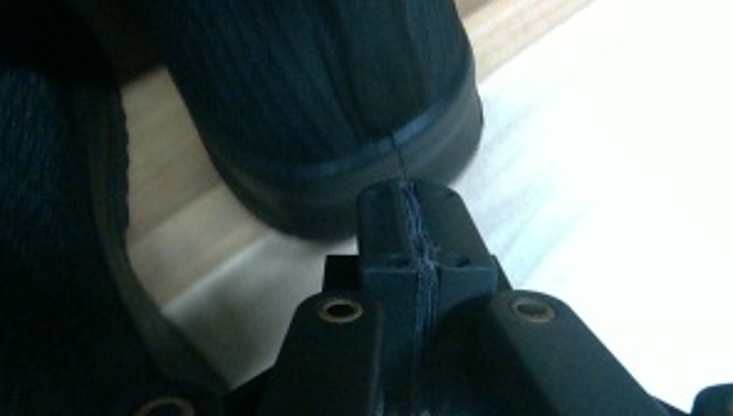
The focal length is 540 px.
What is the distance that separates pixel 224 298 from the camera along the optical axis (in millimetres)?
175

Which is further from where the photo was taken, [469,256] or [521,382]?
[469,256]

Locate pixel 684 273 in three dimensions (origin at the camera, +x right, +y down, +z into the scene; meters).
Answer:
(0.100, 0.021, 0.171)

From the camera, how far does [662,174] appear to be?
181 millimetres

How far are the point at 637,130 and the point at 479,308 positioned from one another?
135 mm

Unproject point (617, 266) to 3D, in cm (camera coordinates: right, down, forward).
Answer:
(8.0, 1.9, 17.2)

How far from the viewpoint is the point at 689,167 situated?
182 millimetres

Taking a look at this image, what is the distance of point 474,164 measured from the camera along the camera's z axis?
0.186m

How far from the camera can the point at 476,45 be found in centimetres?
19.4

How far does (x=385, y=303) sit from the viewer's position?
3.26 inches

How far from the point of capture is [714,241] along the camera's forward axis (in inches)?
6.83

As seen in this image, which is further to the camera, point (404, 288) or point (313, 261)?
point (313, 261)

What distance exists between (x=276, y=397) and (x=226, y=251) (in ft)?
0.408

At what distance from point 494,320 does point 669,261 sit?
4.95 inches

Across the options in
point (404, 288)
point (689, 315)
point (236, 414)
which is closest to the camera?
point (236, 414)

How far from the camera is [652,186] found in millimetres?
180

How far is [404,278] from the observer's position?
0.082m

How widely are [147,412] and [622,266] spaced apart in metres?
0.156

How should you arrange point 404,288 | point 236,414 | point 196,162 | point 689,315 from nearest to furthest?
1. point 236,414
2. point 404,288
3. point 689,315
4. point 196,162

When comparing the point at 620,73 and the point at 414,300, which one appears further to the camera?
the point at 620,73

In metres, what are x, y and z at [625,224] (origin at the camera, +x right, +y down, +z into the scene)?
(0.084, 0.005, 0.176)

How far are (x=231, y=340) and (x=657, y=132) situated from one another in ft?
0.522
